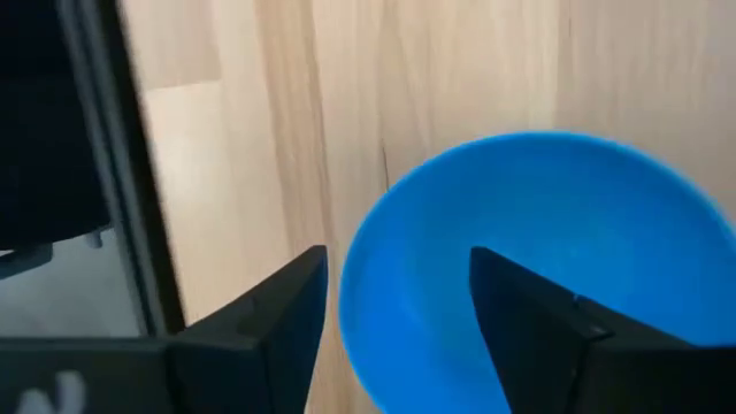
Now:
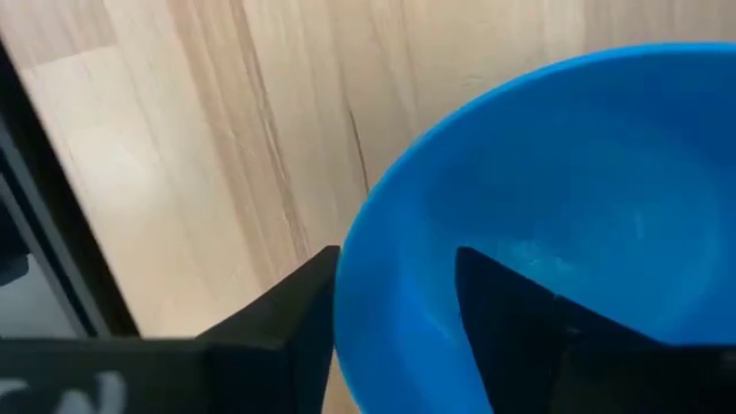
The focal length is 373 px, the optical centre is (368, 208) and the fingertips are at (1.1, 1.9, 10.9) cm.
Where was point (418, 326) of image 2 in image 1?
[405, 315]
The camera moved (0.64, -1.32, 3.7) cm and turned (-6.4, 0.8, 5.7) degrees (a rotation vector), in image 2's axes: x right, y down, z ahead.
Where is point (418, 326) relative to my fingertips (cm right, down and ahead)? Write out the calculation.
Same point in image 1: (405, 315)
Lens distortion: small
Without the rotation = (405, 315) rotated by (6.4, -0.8, -5.7) degrees = (407, 267)
Shift in y = 267 − 326 = -59 px
Pixels from centre = 267 − 208 = 59 px
Depth = (focal length × move down − pixels from centre × move ahead) ÷ shift = (373 × (-1.32) − 59 × 3.7) ÷ (-59) = (-492.36 − 218.3) ÷ (-59) = -710.66 ÷ (-59) = 12.0 cm
Right of the camera = (x − centre x) × depth ÷ focal length = (418 − 368) × 12.0 ÷ 373 = 1.6 cm
Down from the camera = (y − centre y) × depth ÷ focal length = (326 − 208) × 12.0 ÷ 373 = 3.8 cm
Offset = (right, down, depth) − fingertips = (1.6, 3.8, 12.0) − (1.1, 1.9, 10.9) = (0.5, 1.9, 1.1) cm
Would the fingertips close on that exact spot? no
